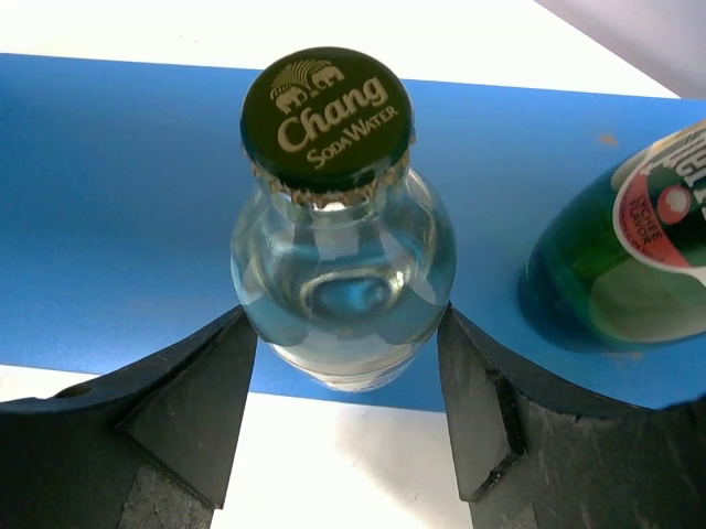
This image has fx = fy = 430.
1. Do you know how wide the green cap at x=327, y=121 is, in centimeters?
3 centimeters
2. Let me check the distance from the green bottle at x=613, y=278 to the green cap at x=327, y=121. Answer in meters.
0.13 meters
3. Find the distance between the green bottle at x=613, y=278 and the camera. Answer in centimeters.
15 centimeters
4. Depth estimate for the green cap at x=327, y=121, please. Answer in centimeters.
6 centimeters
